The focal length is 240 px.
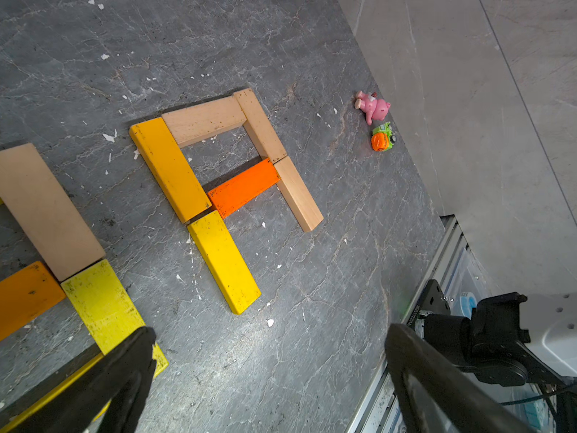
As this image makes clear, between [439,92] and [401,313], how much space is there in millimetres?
429

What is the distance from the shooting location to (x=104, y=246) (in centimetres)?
18.0

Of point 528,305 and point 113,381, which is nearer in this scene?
point 113,381

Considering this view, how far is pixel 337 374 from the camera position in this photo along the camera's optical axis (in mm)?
297

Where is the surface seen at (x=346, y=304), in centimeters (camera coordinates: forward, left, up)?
(33.0, -7.4, -10.7)

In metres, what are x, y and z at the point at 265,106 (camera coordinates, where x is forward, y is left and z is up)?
(0.315, 0.031, 0.137)

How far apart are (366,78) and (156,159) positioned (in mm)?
456

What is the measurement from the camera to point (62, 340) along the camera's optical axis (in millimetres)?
157

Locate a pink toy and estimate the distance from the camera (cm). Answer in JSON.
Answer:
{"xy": [372, 106], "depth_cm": 44.3}

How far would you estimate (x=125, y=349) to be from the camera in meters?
0.078

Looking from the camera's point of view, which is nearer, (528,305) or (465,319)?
(528,305)

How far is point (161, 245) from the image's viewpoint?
205 millimetres

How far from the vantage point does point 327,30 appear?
0.449 m

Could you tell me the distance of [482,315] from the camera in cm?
34.1

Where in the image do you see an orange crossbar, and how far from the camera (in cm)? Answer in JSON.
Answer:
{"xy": [245, 188], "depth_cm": 25.4}

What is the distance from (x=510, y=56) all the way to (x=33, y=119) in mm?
668

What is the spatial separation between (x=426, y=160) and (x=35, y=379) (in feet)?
2.285

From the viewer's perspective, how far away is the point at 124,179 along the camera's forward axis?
0.197 metres

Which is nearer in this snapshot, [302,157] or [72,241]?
[72,241]
